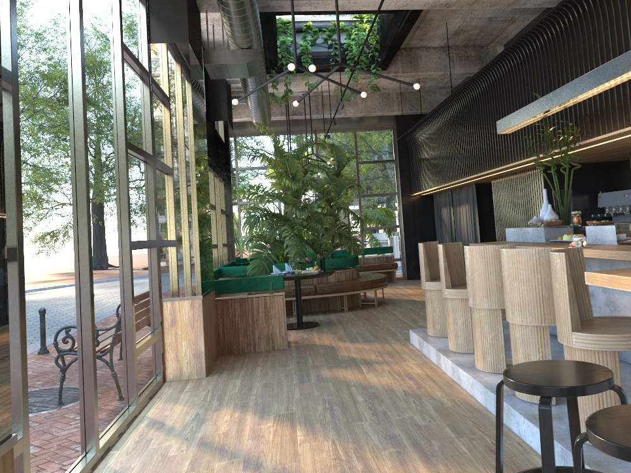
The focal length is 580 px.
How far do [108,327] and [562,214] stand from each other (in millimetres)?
4348

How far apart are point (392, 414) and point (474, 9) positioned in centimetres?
640

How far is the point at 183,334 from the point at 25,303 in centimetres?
298

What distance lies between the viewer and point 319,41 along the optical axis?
10.0 meters

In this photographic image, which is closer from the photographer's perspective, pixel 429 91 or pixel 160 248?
pixel 160 248

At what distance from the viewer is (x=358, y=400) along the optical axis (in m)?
4.56

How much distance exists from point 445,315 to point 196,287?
250 cm

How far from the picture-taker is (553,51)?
6210mm

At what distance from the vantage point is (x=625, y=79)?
4186mm

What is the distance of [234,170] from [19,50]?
7463mm

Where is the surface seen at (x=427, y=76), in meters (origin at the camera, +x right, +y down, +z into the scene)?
(2.01, -2.88, 10.15)

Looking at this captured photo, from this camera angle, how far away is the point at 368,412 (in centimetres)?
423

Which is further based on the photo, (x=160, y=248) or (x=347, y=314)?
(x=347, y=314)

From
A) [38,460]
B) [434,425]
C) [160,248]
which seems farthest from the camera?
[160,248]

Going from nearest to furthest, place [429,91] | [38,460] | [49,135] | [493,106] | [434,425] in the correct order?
[38,460]
[49,135]
[434,425]
[493,106]
[429,91]

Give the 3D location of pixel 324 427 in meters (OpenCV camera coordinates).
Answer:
(0.07, 1.28, 4.02)

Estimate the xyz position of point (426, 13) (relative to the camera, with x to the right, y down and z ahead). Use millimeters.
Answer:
(1640, -3315, 8290)

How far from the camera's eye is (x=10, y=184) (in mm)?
2784

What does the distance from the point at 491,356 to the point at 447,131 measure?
6961 mm

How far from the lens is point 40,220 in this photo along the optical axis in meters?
3.19

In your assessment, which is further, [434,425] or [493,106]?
[493,106]

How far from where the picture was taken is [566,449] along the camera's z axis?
9.45 ft

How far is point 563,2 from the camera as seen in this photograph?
561cm
